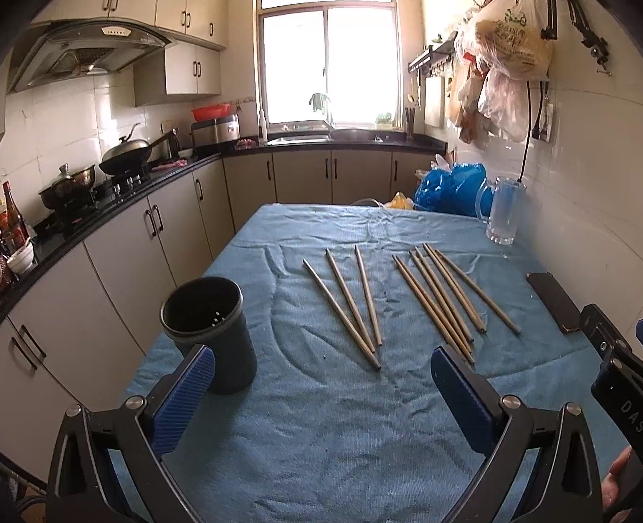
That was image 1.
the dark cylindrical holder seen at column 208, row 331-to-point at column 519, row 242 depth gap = 32.5 cm
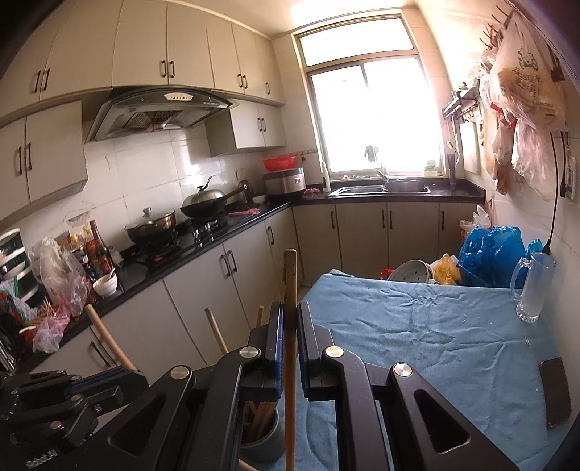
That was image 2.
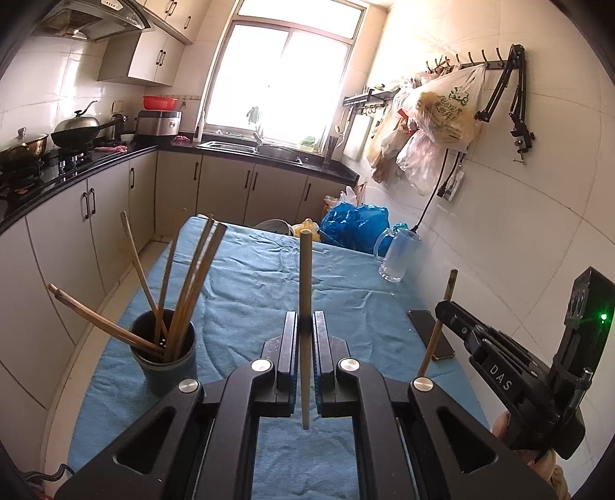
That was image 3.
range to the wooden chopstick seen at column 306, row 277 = 11.5 cm
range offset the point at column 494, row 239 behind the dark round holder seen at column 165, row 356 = 27.7 cm
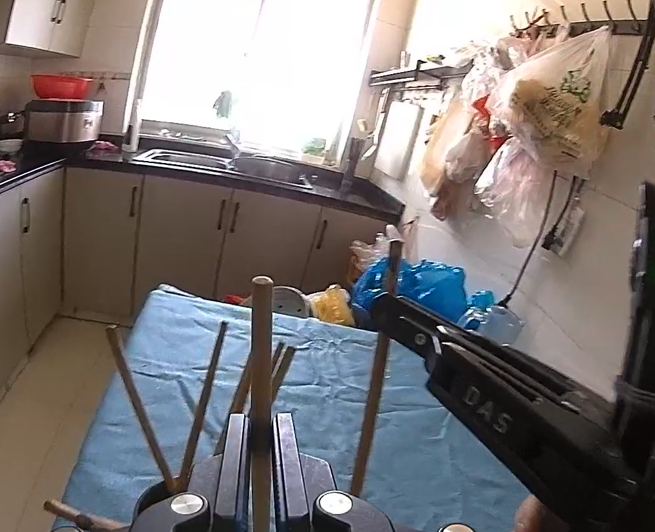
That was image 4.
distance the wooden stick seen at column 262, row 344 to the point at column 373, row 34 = 220.2 cm
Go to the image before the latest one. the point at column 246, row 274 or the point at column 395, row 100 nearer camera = The point at column 246, row 274
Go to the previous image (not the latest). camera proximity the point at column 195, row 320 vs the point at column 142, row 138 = The point at column 195, row 320
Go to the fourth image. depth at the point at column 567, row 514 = 7.8 cm
